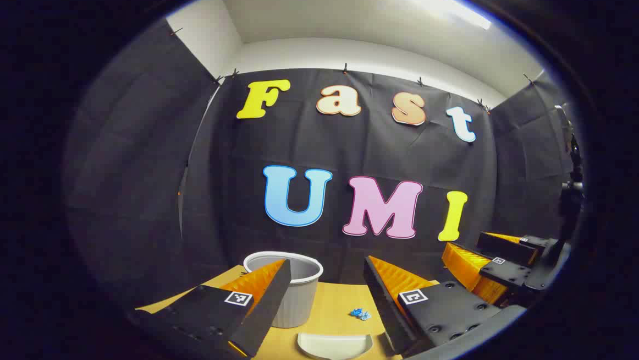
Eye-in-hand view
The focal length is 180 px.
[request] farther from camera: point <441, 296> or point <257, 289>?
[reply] point <257, 289>
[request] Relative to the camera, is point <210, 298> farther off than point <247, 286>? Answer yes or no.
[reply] no
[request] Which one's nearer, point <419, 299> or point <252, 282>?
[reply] point <419, 299>
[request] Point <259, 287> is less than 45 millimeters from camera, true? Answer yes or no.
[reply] no
